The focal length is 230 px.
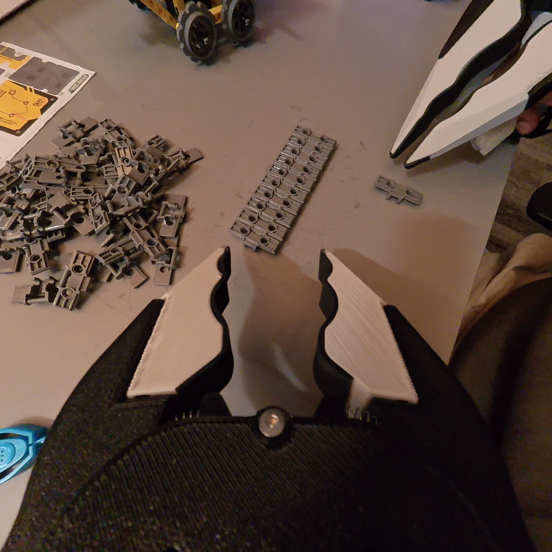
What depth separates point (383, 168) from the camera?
201mm

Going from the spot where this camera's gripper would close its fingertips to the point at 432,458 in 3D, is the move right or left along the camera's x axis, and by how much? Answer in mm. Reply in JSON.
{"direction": "right", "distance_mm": 33}

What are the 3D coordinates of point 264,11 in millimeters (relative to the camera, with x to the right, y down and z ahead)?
(-14, -301, 264)

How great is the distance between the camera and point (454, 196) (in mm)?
194

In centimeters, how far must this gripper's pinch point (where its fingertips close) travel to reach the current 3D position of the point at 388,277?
8.5

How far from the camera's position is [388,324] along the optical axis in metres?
0.083

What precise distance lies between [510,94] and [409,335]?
167 millimetres

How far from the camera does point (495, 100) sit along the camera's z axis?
13.9cm

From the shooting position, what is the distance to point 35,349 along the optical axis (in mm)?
143

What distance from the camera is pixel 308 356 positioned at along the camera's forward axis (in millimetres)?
149

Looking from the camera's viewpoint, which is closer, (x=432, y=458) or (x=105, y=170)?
(x=432, y=458)

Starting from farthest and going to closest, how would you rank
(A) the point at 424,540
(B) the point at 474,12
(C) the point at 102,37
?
(C) the point at 102,37, (B) the point at 474,12, (A) the point at 424,540

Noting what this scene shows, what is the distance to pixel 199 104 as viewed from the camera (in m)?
0.215

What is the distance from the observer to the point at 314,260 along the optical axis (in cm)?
17.1

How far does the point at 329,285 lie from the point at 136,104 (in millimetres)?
246

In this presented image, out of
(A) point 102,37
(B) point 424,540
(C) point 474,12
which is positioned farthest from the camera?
(A) point 102,37

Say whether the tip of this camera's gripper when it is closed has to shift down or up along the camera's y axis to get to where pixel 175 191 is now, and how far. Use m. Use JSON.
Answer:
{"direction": "up", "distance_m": 0.053}

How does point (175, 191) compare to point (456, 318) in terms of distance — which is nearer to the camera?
point (456, 318)

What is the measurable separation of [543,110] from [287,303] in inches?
9.59

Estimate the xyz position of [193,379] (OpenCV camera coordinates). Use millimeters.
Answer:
(-23, 29, 65)

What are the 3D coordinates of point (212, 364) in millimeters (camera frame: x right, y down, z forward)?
(-19, 26, 68)

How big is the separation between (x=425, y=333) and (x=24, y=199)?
28.9cm

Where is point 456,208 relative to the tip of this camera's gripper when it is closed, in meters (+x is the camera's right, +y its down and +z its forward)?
(0.149, -0.042, 0.038)

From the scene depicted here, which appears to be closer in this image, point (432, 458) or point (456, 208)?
point (432, 458)

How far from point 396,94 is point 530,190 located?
1431 mm

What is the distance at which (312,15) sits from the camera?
0.266 m

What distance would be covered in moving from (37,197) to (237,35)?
9.28 inches
